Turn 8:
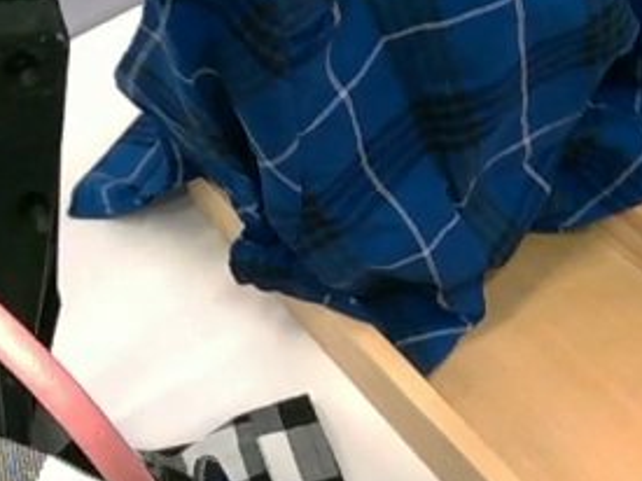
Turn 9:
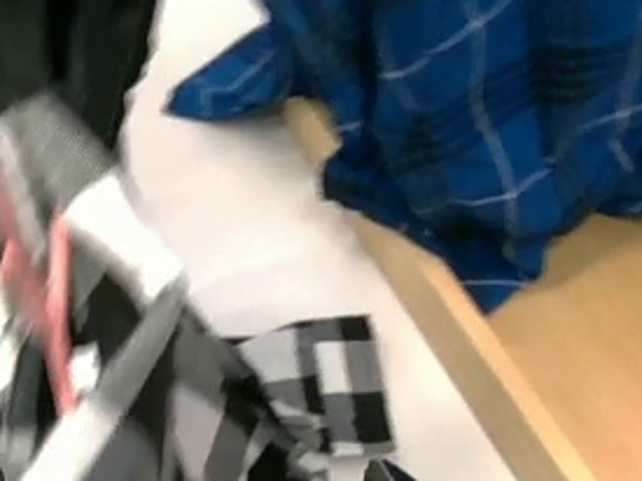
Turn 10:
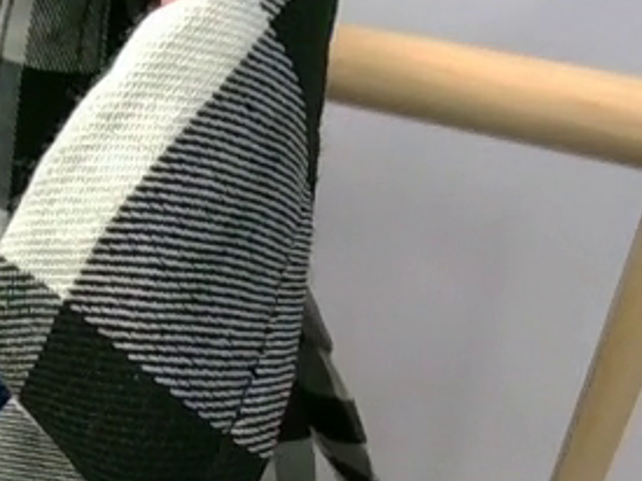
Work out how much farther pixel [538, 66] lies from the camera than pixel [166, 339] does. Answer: 23.1 centimetres
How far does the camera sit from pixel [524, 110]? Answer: 31.7 centimetres
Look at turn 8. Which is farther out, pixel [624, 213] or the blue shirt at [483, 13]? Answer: Pixel [624, 213]
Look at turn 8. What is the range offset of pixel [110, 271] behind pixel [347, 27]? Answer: 23.9 centimetres
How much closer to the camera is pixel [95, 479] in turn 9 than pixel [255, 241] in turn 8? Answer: 43.0 centimetres
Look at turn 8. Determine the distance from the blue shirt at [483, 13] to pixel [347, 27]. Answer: 7.1 centimetres
